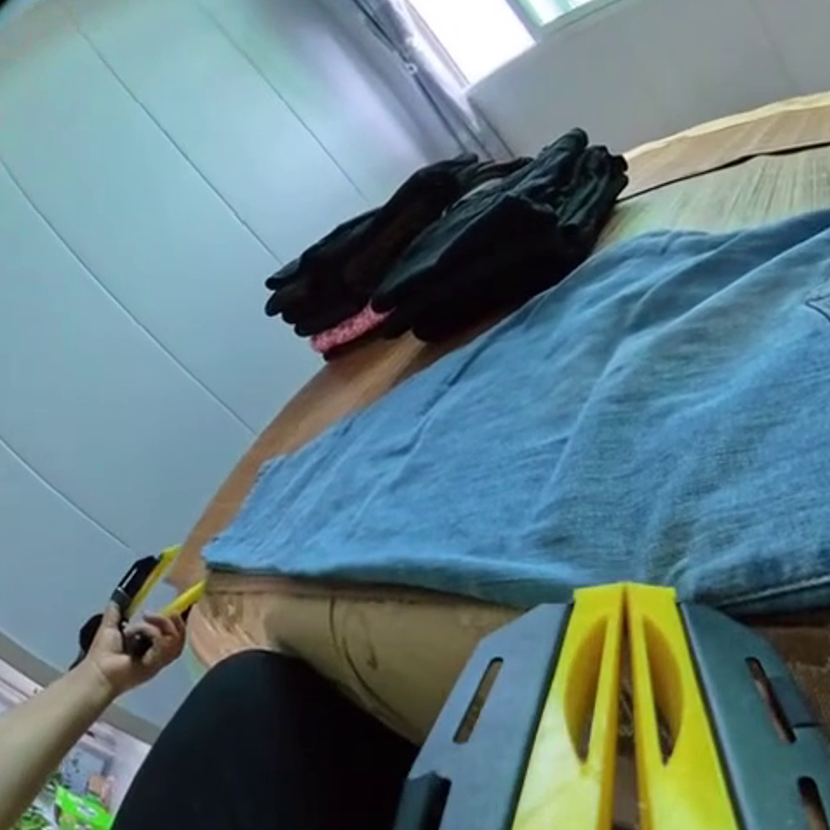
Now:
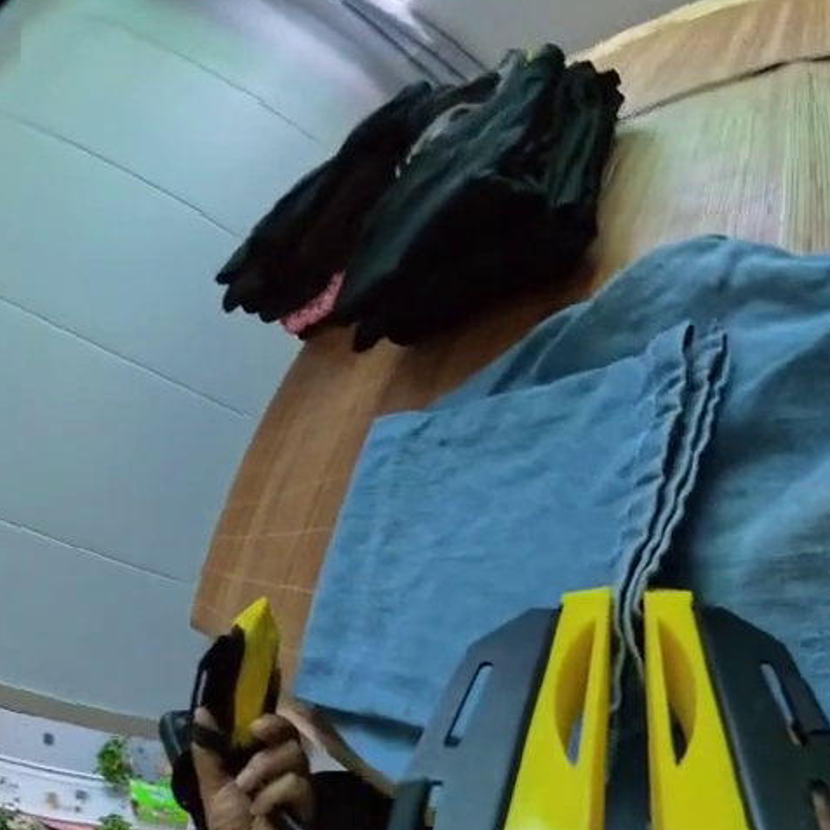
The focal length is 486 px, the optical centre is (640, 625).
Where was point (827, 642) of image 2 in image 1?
[701, 367]
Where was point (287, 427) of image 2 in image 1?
[300, 419]
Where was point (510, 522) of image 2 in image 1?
[487, 388]
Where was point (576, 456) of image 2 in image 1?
[545, 344]
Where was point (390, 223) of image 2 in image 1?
[433, 242]
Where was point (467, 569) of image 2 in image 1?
[445, 421]
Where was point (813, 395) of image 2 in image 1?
[707, 279]
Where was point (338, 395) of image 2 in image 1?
[354, 387]
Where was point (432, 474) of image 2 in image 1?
[431, 384]
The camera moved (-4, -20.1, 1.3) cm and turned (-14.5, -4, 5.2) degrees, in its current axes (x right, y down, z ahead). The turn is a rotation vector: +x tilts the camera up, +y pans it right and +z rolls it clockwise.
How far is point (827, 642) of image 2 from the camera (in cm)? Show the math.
Match in image 1: (701, 367)
Lens distortion: too large to triangulate
Depth ≈ 18.0 cm
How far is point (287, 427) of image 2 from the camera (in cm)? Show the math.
Match in image 1: (300, 419)
Lens distortion: too large to triangulate
Depth ≈ 76.7 cm
